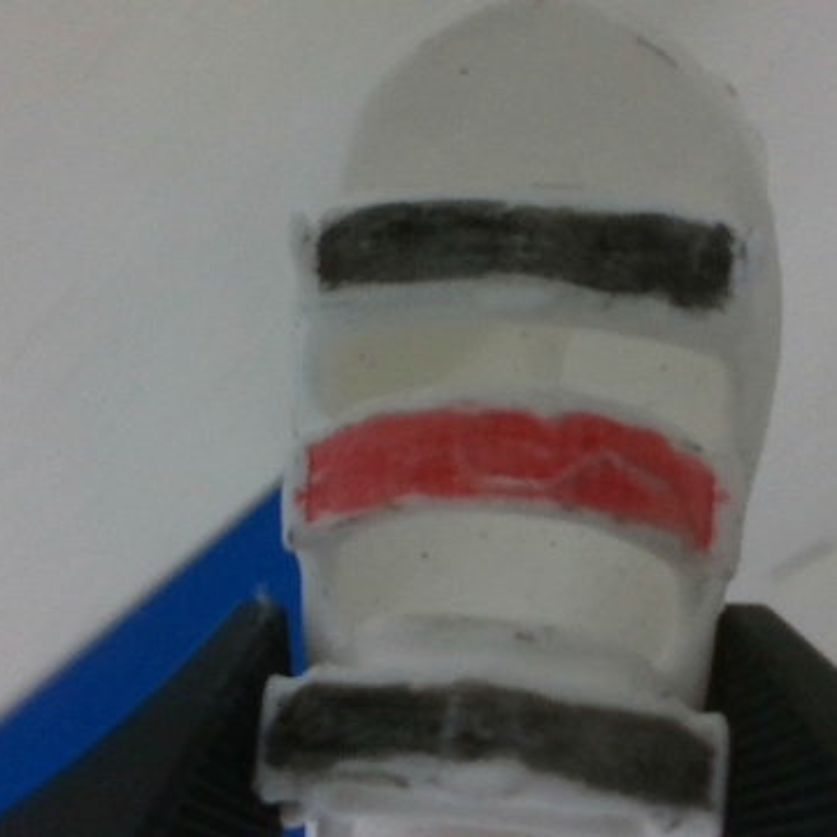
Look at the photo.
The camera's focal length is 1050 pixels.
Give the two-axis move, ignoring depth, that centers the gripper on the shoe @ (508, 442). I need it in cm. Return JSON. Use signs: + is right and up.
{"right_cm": 0.1, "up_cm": 3.9}

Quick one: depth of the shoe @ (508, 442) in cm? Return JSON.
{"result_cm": 8.8}

